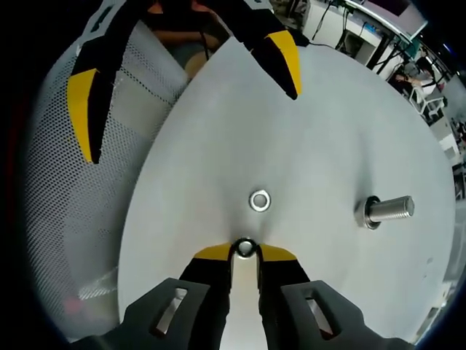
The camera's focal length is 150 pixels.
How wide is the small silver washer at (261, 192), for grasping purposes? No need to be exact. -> approximately 18 mm
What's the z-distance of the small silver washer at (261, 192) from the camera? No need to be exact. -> approximately 133 mm
